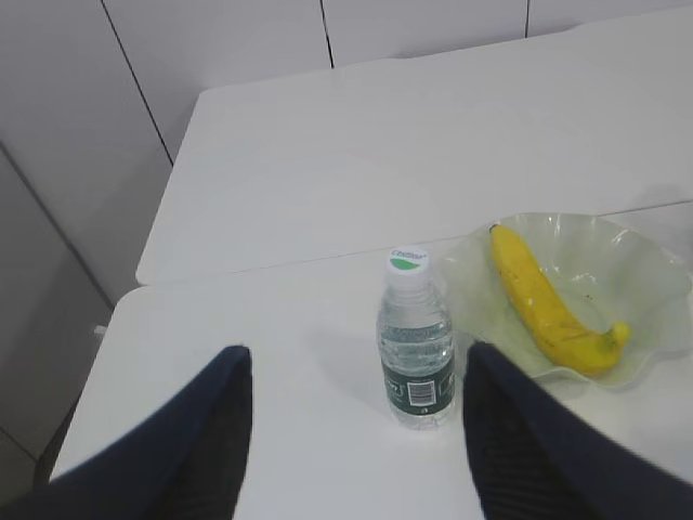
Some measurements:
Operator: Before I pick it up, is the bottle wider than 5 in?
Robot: no
